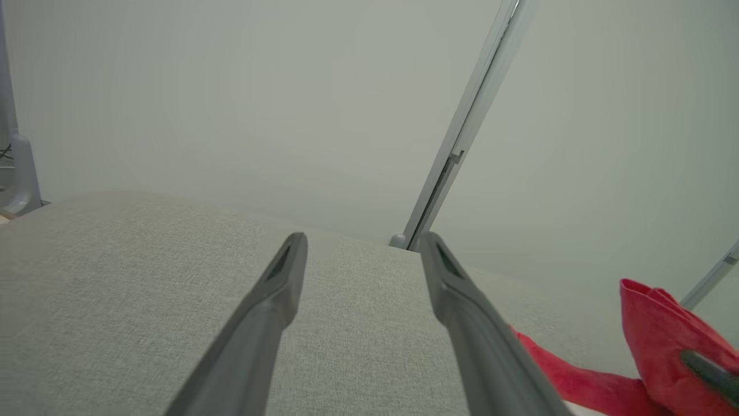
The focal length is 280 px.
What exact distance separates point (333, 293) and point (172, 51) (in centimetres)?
62.6

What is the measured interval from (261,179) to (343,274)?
18.18 inches

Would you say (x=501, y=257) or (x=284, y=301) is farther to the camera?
(x=501, y=257)

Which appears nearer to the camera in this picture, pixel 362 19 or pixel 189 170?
pixel 362 19

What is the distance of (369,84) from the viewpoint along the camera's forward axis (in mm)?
616

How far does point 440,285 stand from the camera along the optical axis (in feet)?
0.27

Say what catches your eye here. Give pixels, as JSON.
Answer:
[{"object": "raised garment", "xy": [652, 329]}]

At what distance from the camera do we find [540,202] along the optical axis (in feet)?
2.50

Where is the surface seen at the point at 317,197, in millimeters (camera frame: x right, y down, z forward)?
(-134, -61, 722)

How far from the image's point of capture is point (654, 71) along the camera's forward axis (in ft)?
2.07

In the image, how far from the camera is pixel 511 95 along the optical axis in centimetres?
64.2

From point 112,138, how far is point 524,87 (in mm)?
959

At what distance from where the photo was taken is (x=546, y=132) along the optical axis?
0.68 meters

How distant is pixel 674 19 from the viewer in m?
0.58

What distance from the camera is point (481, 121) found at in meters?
0.66

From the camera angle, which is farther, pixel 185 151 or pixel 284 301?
pixel 185 151

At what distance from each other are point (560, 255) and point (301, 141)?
81.4cm

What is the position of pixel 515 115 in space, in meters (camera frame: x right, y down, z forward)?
(0.346, -0.252, 0.661)
